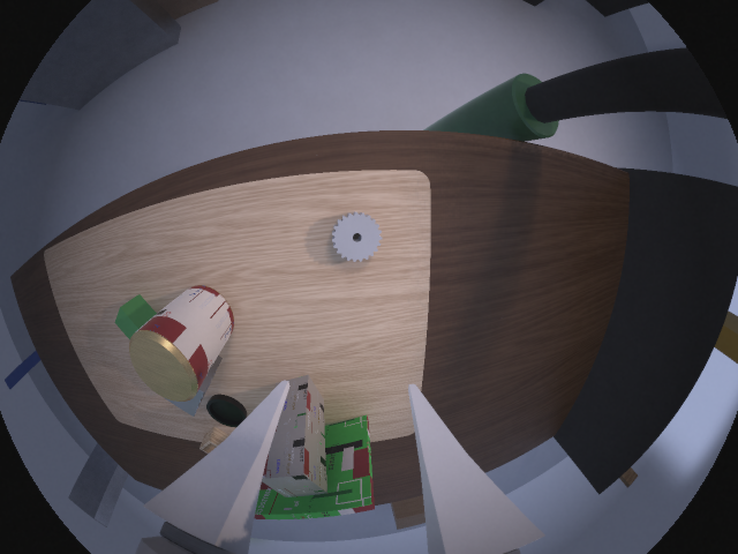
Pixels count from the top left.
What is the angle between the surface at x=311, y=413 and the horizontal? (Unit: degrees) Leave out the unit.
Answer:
90
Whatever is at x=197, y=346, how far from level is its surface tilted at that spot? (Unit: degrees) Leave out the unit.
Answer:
90
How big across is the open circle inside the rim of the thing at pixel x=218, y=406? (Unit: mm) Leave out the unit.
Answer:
54
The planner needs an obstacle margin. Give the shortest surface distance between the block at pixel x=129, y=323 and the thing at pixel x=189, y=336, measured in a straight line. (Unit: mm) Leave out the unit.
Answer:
42
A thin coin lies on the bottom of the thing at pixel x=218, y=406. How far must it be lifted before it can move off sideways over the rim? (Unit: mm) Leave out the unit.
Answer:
9
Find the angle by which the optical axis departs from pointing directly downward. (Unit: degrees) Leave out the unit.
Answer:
20
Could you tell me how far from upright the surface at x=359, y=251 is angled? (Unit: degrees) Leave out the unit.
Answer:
90
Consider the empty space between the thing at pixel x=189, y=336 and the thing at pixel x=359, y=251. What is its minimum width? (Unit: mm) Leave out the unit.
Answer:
133
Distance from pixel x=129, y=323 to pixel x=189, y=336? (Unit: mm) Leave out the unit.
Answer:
137
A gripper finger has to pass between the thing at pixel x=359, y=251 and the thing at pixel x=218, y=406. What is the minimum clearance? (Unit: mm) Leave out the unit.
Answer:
258
